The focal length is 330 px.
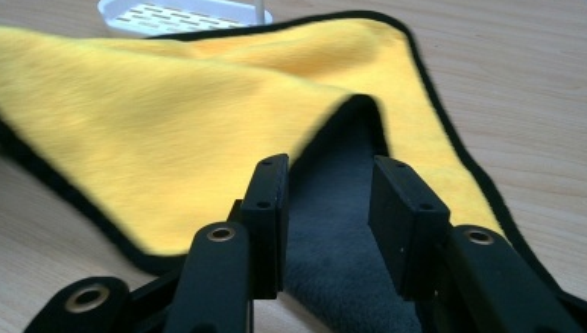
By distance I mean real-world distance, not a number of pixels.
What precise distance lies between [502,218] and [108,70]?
241 mm

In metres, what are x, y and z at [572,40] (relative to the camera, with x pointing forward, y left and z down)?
(0.313, -0.272, -0.123)

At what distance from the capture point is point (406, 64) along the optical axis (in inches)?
10.74

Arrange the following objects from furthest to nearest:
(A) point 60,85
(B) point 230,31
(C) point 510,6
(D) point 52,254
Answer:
(C) point 510,6 > (B) point 230,31 > (A) point 60,85 > (D) point 52,254

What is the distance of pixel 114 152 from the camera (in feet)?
0.646

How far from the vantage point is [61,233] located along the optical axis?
17.2cm

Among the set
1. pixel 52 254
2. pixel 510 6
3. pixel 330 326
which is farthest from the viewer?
pixel 510 6

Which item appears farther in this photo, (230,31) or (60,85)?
(230,31)

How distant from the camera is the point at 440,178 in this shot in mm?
189

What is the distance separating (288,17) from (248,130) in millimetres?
196

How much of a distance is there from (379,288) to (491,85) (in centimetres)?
20.8

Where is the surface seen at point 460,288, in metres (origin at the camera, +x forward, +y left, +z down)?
(0.060, -0.031, 0.023)

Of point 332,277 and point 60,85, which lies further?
point 60,85

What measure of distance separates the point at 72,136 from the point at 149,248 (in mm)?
91

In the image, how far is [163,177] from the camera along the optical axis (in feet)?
0.621

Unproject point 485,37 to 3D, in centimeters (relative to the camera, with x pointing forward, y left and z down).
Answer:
(31.6, -18.8, -12.6)

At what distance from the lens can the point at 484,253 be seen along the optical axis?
61mm

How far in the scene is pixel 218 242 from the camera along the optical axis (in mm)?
65

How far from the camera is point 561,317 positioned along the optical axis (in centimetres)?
4.7

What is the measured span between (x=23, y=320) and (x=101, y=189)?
68 mm

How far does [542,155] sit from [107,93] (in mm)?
274

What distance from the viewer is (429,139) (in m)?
0.215
